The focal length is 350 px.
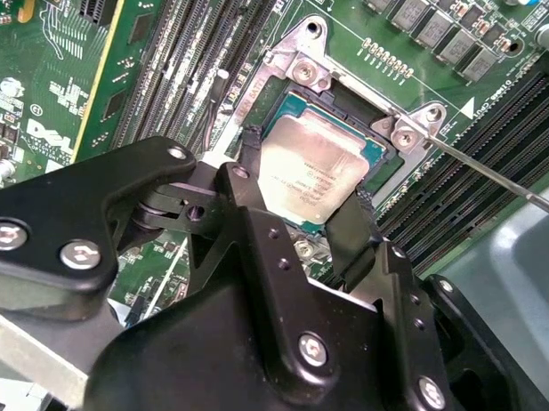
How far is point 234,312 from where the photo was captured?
0.227 feet

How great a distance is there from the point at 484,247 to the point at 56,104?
0.20 meters

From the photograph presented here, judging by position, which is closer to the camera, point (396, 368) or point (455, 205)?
point (396, 368)

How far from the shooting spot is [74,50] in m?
0.13

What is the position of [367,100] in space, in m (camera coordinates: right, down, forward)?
(0.033, -0.038, 0.126)

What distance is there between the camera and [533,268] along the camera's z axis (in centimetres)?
14.2

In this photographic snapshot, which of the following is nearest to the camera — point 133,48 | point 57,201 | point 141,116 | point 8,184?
point 57,201

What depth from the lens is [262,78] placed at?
132 millimetres

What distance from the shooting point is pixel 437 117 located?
0.14 metres

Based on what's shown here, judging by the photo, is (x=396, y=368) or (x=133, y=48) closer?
(x=396, y=368)

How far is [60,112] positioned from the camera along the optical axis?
0.487 ft

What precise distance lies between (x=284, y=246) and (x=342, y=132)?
0.230 ft

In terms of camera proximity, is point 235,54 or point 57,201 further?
point 235,54

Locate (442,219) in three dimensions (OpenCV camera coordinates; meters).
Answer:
(0.076, 0.006, 0.160)

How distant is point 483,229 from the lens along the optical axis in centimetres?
16.1

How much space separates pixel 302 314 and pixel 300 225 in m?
0.10

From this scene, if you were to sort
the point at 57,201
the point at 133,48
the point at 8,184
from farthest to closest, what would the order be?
the point at 8,184 → the point at 133,48 → the point at 57,201

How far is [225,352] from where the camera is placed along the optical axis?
61mm

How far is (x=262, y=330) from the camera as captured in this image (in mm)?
66

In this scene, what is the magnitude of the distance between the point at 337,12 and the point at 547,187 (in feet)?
0.38

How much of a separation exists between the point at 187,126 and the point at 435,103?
9.7 centimetres

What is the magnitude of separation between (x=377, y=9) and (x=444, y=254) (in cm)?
11.6

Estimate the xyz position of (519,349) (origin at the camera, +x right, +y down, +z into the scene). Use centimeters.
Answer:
(9.1, 5.4, 13.0)
